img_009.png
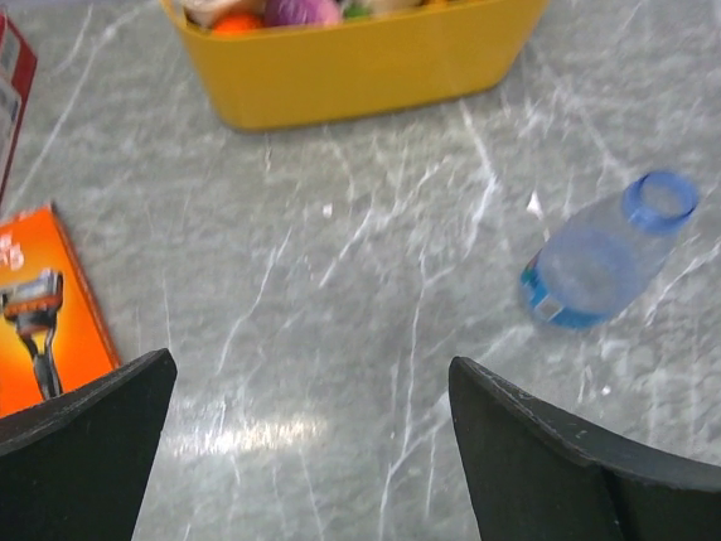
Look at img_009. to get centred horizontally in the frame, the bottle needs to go left.
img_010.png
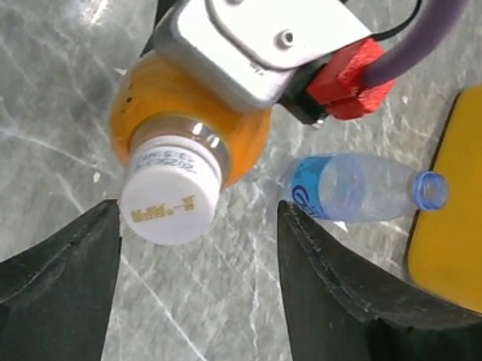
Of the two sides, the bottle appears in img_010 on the right.
